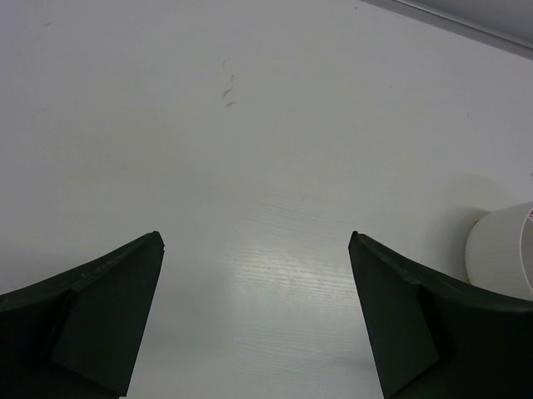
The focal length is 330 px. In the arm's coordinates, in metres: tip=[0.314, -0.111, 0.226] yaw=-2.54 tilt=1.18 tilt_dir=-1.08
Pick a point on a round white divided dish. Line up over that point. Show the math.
Round white divided dish: at (500, 238)
Where the gripper would land: (210, 274)
Error right in the image ≈ 0.316 m
Error up in the image ≈ 0.036 m
Image right, in the arm's axes = (cos(yaw), sin(yaw)) = (cos(-2.54), sin(-2.54)) = (-0.824, -0.566)
Image up, in the arm's axes = (-sin(yaw), cos(yaw)) = (0.566, -0.824)
Move = error right * image right + error up * image up = 0.316 * (-0.824, -0.566) + 0.036 * (0.566, -0.824) = (-0.240, -0.209) m
Goal = tip + move = (0.314, -0.111) + (-0.240, -0.209) = (0.074, -0.320) m
Length of the move = sqrt((-0.240)^2 + (-0.209)^2) = 0.318 m
Lined up before moving (within 0.02 m)? 0.318 >= 0.02, so no
